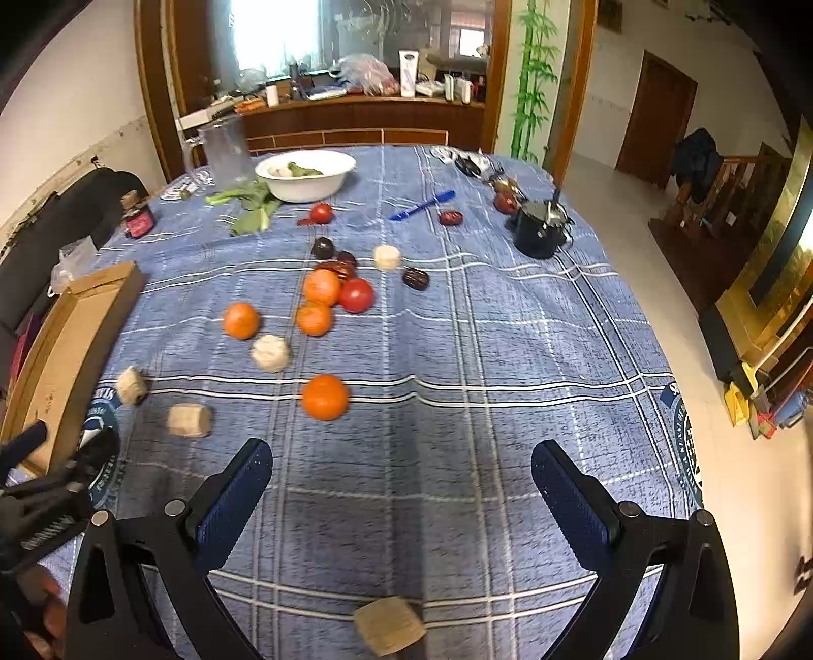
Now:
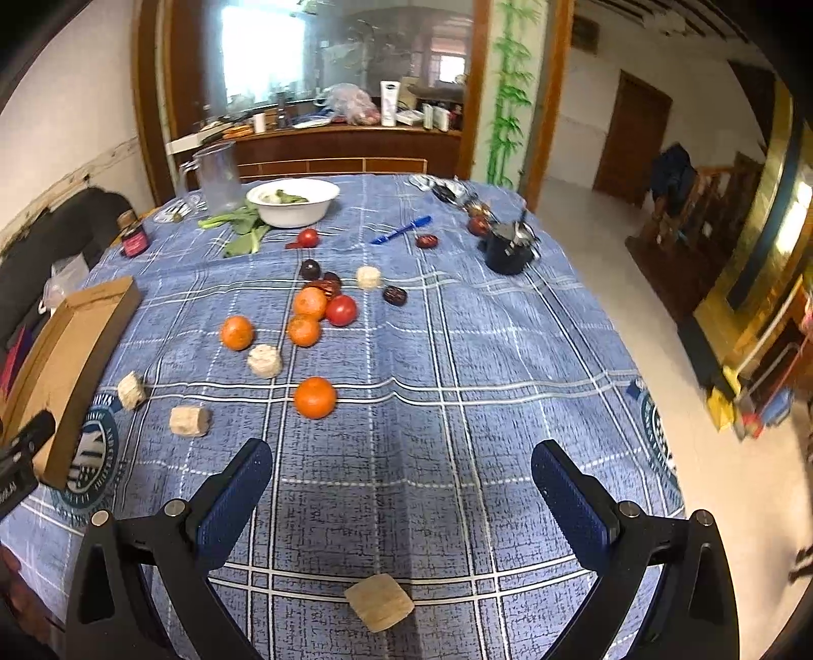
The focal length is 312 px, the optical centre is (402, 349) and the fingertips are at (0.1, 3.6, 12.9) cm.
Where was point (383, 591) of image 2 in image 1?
[393, 618]
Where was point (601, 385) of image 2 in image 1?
[635, 388]
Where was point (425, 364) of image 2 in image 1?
[448, 359]
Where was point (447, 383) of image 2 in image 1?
[473, 381]
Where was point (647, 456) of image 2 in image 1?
[676, 471]
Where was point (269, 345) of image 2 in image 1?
[276, 336]
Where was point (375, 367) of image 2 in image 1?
[393, 362]
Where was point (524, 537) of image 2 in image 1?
[545, 557]
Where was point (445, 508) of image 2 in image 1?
[465, 524]
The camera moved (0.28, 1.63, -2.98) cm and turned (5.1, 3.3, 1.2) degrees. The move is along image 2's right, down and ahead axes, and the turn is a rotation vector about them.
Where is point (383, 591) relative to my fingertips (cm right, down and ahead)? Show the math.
In image 1: (393, 618)
Lens distortion: too large to triangulate
Depth: about 13.4 cm
Right of the camera: about -1.0 cm
Down from the camera: about 13.4 cm
From the fingertips = (right, down, depth) - fingertips = (-1.0, 13.4, 13.4) - (0.1, 3.6, 12.9) = (-1.1, 9.8, 0.5) cm
Between the fingers? no
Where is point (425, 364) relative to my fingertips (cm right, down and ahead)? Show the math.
In image 1: (448, 359)
Lens distortion: small
Without the rotation = (448, 359) rotated by (-5.1, -3.3, -1.2) degrees = (430, 386)
Disparity in y = 386 - 364 = 22 px
Pixels from centre = 386 - 349 = 37 px
Depth = (focal length * move down - pixels from centre * move ahead) / disparity = (312 * 1.63 - 37 * (-2.98)) / 22 = (508.56 - (-110.26)) / 22 = 618.82 / 22 = 28.1 cm
Right of the camera = (x - centre x) * depth / focal length = (425 - 402) * 28.1 / 312 = 2.1 cm
Down from the camera = (y - centre y) * depth / focal length = (364 - 349) * 28.1 / 312 = 1.4 cm
From the fingertips = (right, down, depth) - fingertips = (2.1, 1.4, 28.1) - (0.1, 3.6, 12.9) = (2.0, -2.2, 15.2) cm
Between the fingers? no
